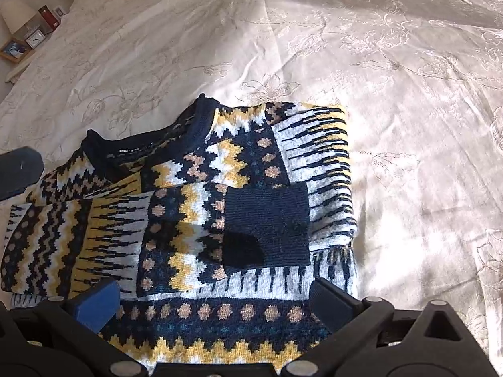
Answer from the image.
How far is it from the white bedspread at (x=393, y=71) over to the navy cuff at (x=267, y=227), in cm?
21.7 cm.
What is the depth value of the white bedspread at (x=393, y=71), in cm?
24.8 cm.
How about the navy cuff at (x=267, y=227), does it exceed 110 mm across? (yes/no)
No.
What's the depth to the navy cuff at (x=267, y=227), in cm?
23.1 cm.
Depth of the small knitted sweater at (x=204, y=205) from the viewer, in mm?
257 mm.
